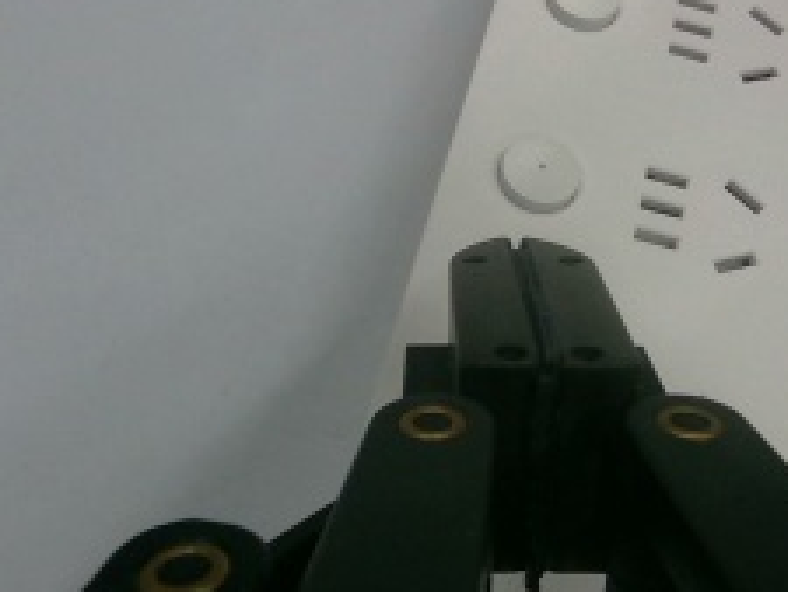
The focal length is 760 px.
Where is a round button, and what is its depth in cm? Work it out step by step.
Position in the image: (544, 176)
Edges: (499, 175), (579, 175)
Span in the image = 579 - 499 = 80 px
Actual span ≈ 1.5 cm
Depth = focal length · actual span / span in the image = 760 · 1.5 / 80 = 14.2 cm
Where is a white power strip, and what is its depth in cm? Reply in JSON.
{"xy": [667, 183], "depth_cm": 14.1}
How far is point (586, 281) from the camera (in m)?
0.101
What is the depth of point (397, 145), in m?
0.171
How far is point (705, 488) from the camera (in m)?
0.068
